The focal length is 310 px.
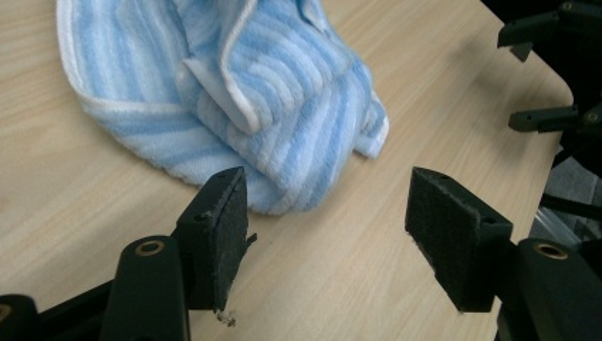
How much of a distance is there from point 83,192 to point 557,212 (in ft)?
5.213

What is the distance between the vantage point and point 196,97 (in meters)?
0.152

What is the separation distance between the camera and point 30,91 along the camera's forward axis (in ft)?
0.492

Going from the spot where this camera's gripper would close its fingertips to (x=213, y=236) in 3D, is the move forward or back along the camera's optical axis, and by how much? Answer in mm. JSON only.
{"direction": "back", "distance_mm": 43}

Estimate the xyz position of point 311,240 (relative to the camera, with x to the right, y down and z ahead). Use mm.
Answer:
(6, 39, 172)

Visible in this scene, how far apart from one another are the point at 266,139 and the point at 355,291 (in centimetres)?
9.7

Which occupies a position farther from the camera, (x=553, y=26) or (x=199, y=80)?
(x=553, y=26)

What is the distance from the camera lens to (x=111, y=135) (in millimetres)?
155

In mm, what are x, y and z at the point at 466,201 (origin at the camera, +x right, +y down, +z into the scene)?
(41, 7, 76)

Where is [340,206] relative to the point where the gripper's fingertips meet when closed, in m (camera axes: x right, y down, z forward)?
(0.014, 0.014, 0.073)

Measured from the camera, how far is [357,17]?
26.7 cm

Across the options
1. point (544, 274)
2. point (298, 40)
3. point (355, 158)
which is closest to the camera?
point (544, 274)

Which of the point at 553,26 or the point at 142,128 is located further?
the point at 553,26

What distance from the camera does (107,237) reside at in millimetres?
138

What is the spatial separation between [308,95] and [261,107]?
25 millimetres

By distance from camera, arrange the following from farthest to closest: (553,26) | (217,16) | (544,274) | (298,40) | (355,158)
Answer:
1. (553,26)
2. (355,158)
3. (217,16)
4. (298,40)
5. (544,274)

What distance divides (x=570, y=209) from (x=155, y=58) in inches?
57.74

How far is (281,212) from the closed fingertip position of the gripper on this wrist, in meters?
0.048

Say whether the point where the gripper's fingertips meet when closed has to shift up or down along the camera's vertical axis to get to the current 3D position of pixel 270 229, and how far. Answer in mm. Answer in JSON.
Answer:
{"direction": "down", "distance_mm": 24}

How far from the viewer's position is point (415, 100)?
251mm

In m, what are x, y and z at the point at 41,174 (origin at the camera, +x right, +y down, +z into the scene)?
(-0.117, 0.001, 0.138)

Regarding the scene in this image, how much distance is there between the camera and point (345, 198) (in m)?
0.191

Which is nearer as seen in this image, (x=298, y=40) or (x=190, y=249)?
(x=190, y=249)

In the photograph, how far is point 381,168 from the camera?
210 millimetres

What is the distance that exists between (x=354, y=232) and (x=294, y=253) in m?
0.040

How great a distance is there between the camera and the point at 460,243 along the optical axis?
7.5cm

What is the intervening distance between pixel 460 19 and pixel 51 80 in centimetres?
36.7
